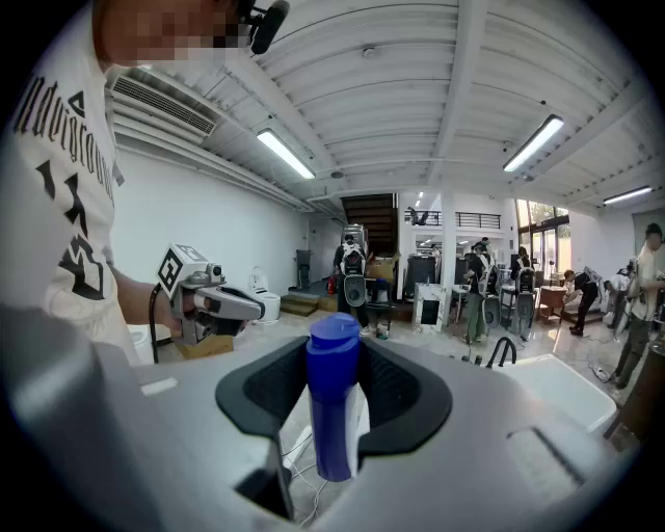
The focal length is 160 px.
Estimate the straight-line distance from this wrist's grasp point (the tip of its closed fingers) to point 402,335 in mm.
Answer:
2757

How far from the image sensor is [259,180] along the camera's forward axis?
2412 mm

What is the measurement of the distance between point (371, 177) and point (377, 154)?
763mm

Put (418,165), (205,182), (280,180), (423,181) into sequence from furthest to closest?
(280,180) > (423,181) > (418,165) > (205,182)

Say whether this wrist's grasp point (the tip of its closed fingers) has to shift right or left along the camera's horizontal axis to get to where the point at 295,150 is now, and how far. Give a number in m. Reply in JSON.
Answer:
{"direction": "left", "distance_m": 0.625}

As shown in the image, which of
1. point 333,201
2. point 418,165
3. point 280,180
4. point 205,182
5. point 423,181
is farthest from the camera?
point 333,201

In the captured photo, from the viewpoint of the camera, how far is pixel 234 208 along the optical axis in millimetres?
2496

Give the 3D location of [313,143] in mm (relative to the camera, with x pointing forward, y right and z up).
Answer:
(1803, -307, 1601)

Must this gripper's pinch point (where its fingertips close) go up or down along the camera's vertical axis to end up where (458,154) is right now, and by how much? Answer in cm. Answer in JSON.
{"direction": "up", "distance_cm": 177.5}

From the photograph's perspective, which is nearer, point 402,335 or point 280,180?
point 402,335

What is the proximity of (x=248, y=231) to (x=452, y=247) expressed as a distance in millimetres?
3949

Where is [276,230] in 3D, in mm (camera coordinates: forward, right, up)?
(3595, -1424, 785)

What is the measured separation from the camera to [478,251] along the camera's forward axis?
191.1 centimetres

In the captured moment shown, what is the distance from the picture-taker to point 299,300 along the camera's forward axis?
3.579m

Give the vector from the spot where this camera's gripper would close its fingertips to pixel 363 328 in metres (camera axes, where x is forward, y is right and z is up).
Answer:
(2.351, 0.455, -1.043)

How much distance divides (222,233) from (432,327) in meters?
3.931

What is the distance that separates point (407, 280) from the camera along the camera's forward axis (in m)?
3.176

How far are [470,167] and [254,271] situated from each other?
4.530 metres

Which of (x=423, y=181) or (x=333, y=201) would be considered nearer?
(x=423, y=181)

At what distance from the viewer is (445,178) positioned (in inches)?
100.03

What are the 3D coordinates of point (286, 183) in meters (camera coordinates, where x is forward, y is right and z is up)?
(3.248, -1.131, 1.804)

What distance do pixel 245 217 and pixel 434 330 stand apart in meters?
4.036

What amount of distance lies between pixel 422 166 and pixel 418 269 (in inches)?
79.31

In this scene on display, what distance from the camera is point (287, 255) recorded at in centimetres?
399.3

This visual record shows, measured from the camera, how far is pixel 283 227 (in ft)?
12.511

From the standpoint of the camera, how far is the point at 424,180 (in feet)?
8.927

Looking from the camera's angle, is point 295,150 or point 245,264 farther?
point 245,264
